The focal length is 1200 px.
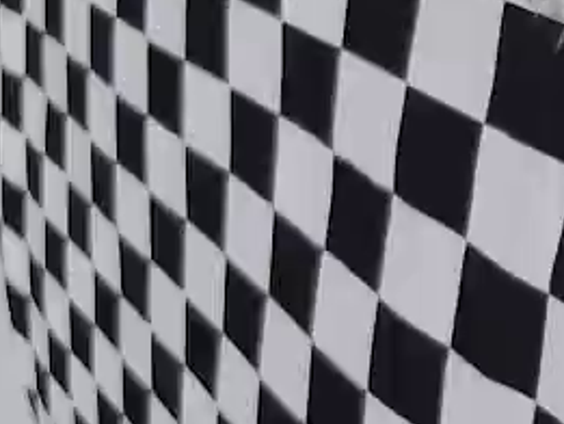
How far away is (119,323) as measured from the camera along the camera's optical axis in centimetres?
34.1

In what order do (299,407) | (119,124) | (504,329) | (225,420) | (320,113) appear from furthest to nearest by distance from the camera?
(119,124) > (225,420) > (299,407) > (320,113) > (504,329)

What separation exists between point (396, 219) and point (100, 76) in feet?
0.45

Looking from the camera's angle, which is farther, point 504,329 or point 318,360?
point 318,360

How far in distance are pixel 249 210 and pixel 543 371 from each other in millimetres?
93

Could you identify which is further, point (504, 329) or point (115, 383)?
point (115, 383)

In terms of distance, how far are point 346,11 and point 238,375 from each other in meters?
0.10

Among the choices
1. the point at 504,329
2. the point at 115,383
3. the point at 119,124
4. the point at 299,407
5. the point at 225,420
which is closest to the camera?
the point at 504,329

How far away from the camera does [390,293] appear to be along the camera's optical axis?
8.37 inches

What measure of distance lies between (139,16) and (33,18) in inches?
3.45

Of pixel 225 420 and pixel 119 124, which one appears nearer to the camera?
pixel 225 420

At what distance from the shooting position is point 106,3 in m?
0.31

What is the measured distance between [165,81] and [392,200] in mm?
93

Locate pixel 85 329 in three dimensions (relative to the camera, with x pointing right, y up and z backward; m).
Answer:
(-0.064, -0.036, -0.370)

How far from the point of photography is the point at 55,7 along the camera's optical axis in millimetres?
343

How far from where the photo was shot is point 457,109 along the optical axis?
0.616 feet

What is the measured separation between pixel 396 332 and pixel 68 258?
0.18 meters

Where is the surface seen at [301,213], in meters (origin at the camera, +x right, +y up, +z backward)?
(0.004, 0.000, -0.236)

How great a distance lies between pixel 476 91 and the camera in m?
0.18

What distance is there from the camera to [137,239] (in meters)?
0.32

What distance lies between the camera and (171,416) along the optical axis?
0.32 m

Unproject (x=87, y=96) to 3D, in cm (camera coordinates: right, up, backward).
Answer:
(-5.7, 3.3, -33.0)

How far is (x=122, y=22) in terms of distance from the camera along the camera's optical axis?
300 mm
